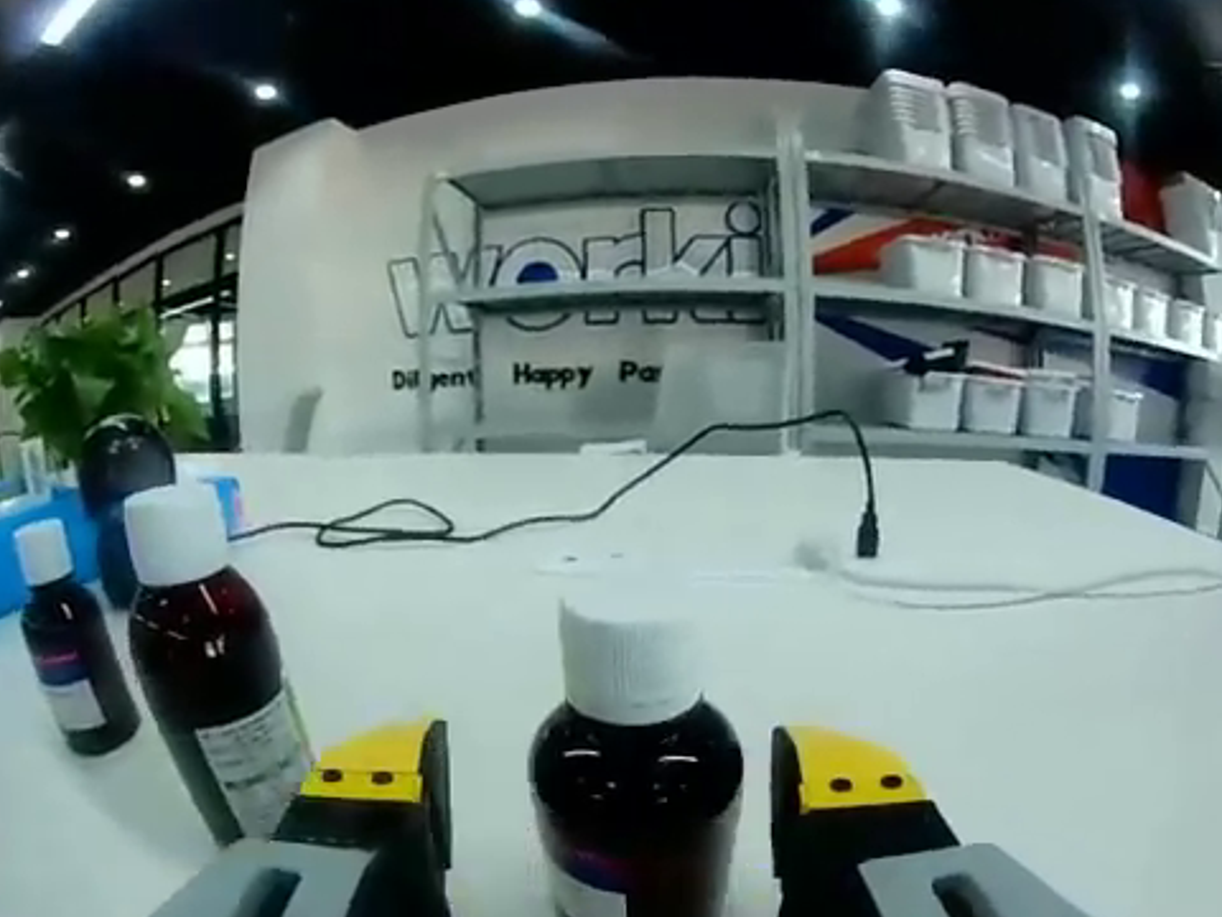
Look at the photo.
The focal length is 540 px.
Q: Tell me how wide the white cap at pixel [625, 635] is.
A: 24 mm
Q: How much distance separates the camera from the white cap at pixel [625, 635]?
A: 89 mm
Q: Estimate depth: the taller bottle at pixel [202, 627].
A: 101 mm
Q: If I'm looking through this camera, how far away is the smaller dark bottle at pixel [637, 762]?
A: 85 mm
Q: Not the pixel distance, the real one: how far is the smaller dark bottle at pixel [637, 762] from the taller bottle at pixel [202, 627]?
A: 111 mm
